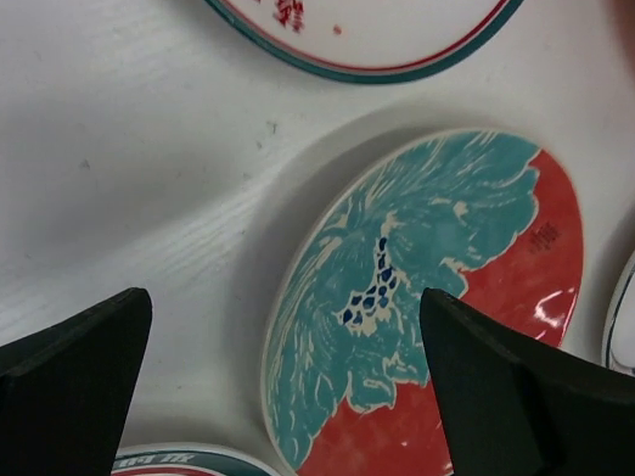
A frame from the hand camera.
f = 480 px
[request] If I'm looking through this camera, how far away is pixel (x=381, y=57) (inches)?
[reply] I'd say 7.9 inches.
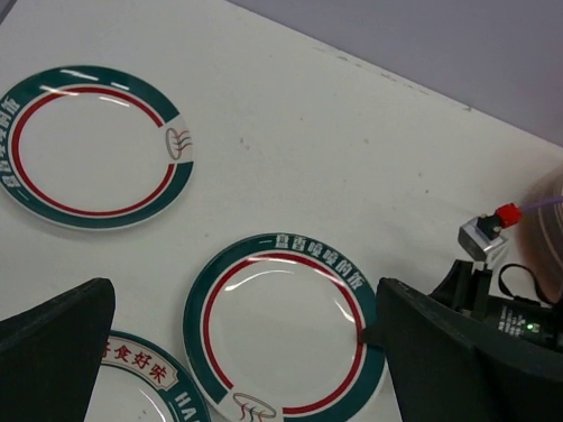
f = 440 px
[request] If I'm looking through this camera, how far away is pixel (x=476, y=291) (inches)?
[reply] I'd say 15.5 inches.
